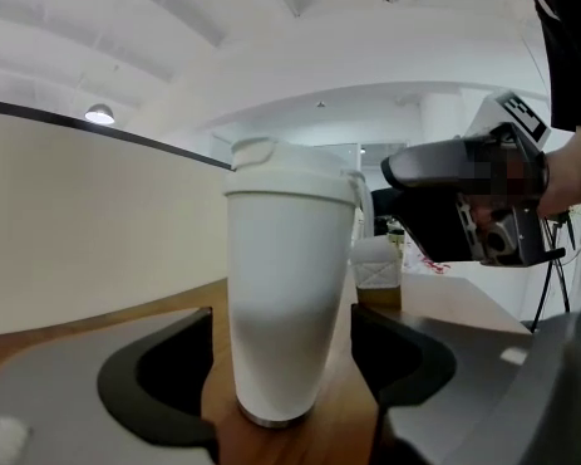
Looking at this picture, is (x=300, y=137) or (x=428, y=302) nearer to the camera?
(x=428, y=302)

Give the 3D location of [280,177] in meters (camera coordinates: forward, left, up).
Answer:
(0.098, 0.005, 0.029)

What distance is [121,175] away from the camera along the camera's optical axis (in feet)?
0.72

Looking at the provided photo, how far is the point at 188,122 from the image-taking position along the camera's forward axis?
2.70 meters

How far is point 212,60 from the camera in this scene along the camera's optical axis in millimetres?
2363

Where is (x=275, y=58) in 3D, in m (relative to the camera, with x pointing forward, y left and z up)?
(1.856, 0.197, 2.211)

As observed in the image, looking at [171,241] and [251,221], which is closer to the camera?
[251,221]

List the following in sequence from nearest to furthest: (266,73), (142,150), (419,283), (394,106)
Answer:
1. (142,150)
2. (419,283)
3. (266,73)
4. (394,106)

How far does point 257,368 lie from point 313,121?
4.28 m

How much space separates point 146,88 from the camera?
276.3 centimetres

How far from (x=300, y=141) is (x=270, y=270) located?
13.785 ft

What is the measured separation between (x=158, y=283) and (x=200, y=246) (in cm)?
11.1

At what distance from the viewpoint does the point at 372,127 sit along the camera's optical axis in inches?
123.75

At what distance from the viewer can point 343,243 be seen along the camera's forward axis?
99 millimetres

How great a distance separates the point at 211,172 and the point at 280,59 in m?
2.49

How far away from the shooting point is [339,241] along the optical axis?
9.7 centimetres

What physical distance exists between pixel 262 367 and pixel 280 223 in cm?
8.8

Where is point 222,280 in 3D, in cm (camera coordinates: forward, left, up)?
(42.6, 15.8, -11.4)

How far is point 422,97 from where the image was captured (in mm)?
2454

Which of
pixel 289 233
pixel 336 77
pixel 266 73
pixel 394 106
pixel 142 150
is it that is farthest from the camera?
pixel 394 106

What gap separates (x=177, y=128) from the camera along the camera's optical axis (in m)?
2.86

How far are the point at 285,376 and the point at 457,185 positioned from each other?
0.522ft
